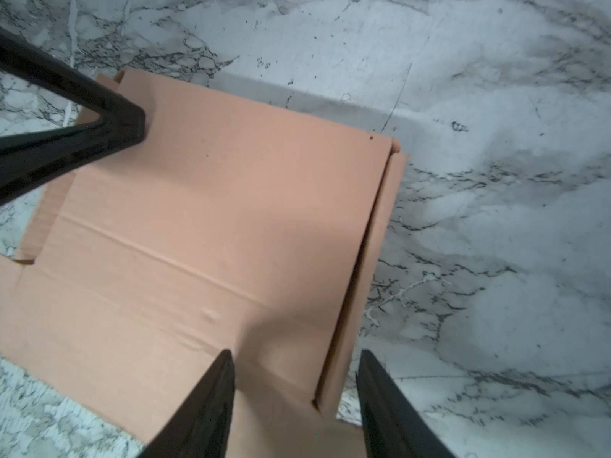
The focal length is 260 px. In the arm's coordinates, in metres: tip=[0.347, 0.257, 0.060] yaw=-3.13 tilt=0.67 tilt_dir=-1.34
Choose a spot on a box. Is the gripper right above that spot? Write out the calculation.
Box: pixel (205, 244)
Spot straight below the gripper: (295, 363)
Gap right in the image ≈ -0.038 m
Gap up in the image ≈ 0.043 m
Image right, in the arm's axes = (cos(yaw), sin(yaw)) = (cos(-3.13), sin(-3.13)) = (-1.000, -0.012)
Image up, in the arm's axes = (-sin(yaw), cos(yaw)) = (0.012, -1.000)
Move = gap right · image right + gap up · image up = -0.038 · (-1.000, -0.012) + 0.043 · (0.012, -1.000) = (0.039, -0.043) m
New position = tip + move = (0.347, 0.257) + (0.039, -0.043) = (0.386, 0.214) m
Distance to move = √(0.039² + (-0.043)²) = 0.058 m
Lined up (within 0.02 m)? 0.058 ≥ 0.02, so no
